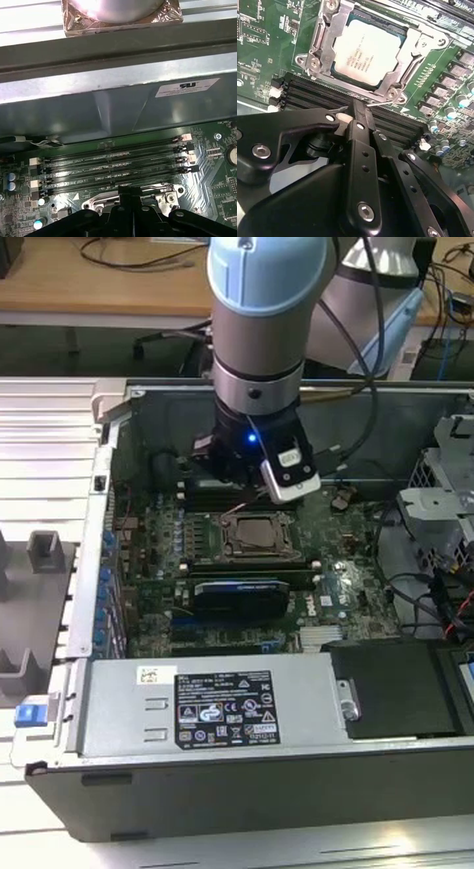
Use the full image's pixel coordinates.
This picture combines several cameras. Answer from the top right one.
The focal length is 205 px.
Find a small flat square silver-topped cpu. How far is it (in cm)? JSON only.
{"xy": [370, 49], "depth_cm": 15.0}
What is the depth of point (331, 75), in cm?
17.2
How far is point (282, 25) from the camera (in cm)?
15.5
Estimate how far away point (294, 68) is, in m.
0.18
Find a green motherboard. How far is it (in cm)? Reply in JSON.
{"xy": [248, 30], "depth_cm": 16.1}
